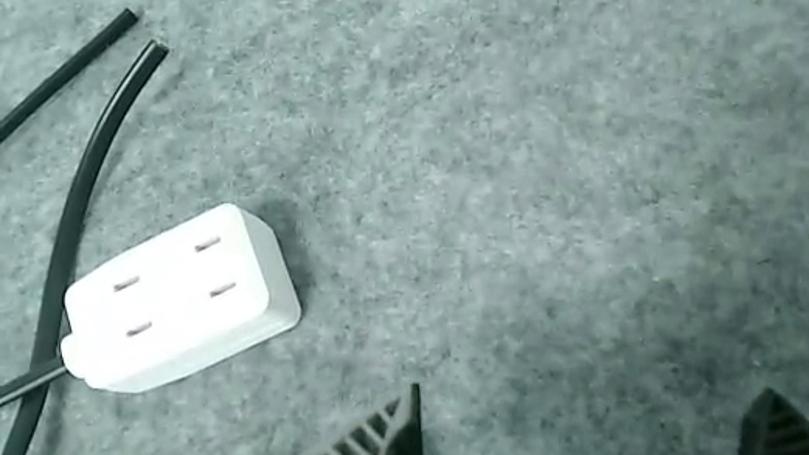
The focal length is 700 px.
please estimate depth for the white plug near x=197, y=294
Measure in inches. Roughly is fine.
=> 6 in
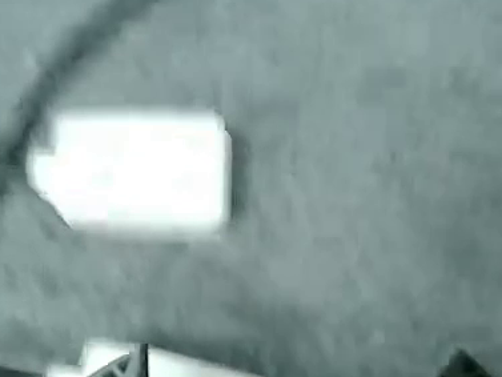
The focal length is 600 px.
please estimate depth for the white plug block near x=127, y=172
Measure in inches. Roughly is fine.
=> 7 in
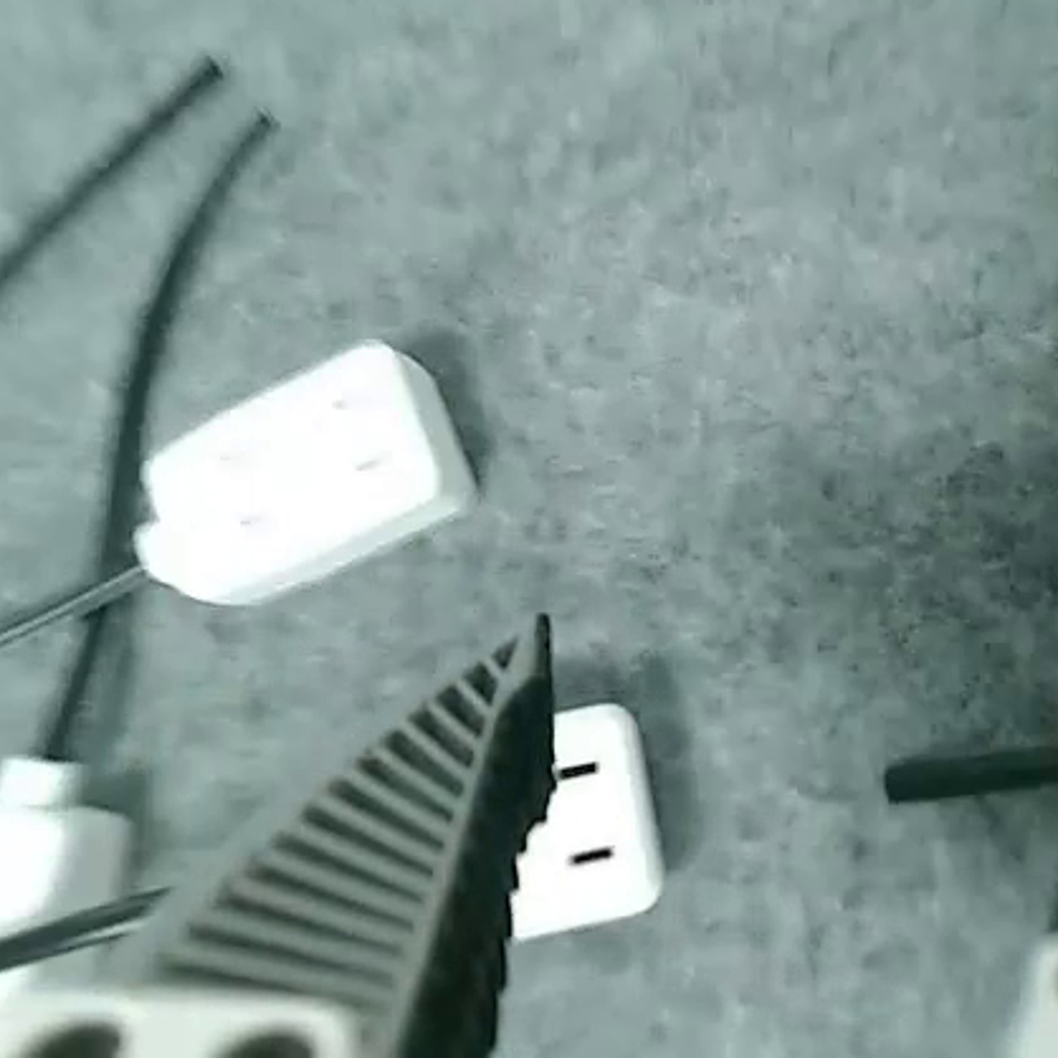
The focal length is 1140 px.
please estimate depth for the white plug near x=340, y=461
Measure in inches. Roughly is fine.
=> 7 in
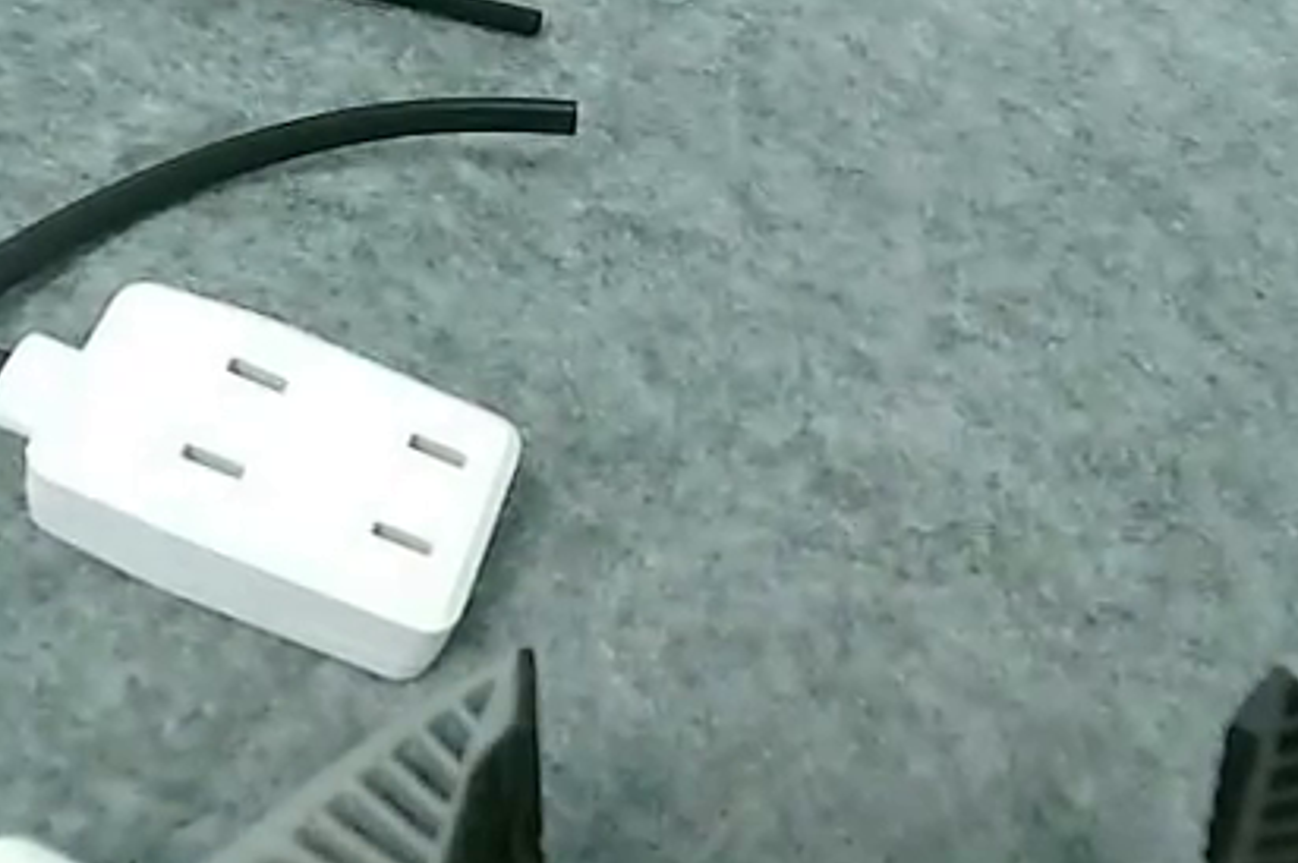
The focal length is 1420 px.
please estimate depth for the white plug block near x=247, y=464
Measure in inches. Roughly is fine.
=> 6 in
